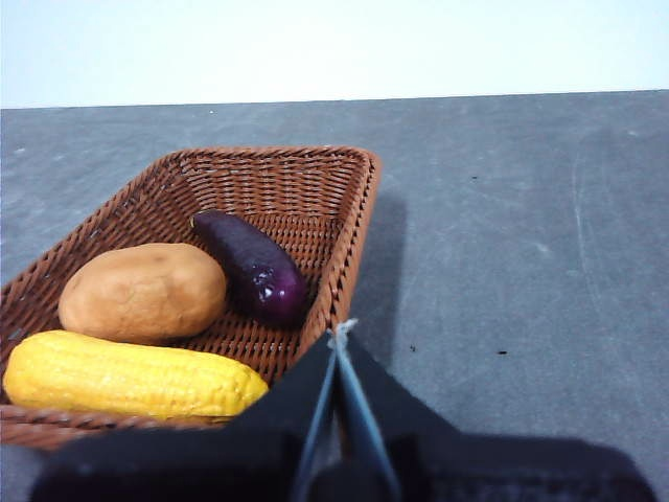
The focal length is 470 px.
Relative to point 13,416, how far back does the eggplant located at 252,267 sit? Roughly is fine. 9 centimetres
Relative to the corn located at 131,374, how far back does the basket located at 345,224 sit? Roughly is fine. 9 centimetres
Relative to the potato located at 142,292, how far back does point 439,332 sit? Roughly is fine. 5 centimetres
